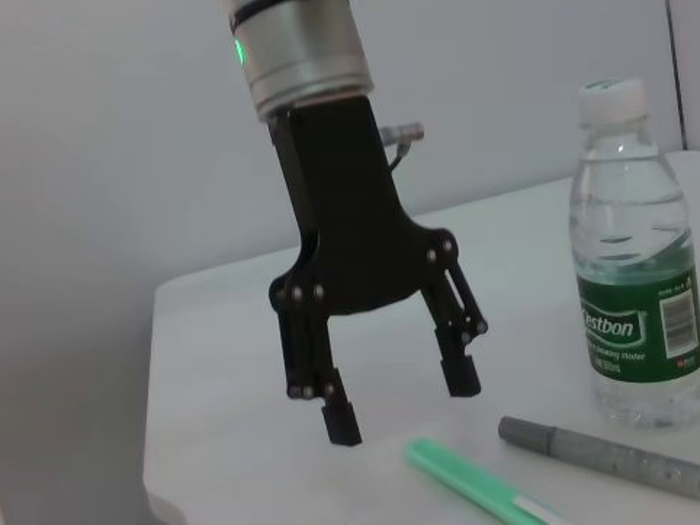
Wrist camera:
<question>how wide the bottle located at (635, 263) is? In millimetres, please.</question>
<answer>60 mm.</answer>
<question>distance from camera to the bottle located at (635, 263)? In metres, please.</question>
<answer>0.441 m.</answer>
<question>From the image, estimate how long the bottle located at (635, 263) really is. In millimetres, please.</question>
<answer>179 mm.</answer>
